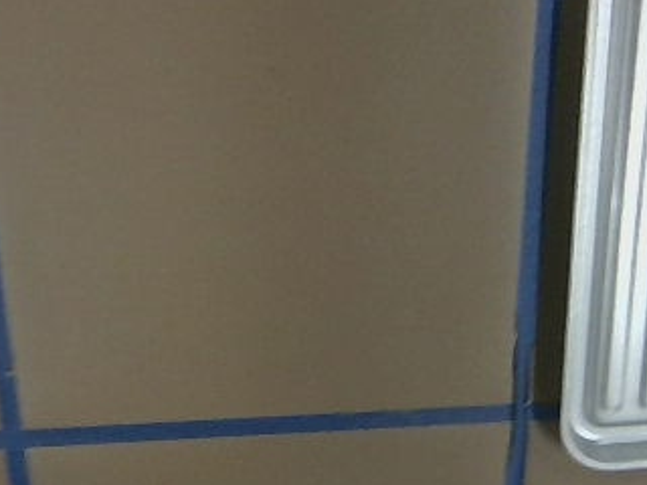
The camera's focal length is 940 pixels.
(1) How far is the point at x=389, y=287 from the point at x=170, y=346 (cm)?
Solution: 10.3
(2) I want to know how far the point at x=516, y=423 is from the camera. [cm]
Solution: 46.3
(3) What depth does the camera see the point at x=25, y=407 at (cm)?
Solution: 43.6
(4) Can you tell if the point at x=625, y=235 is more than 73 cm away from the camera?
Solution: no
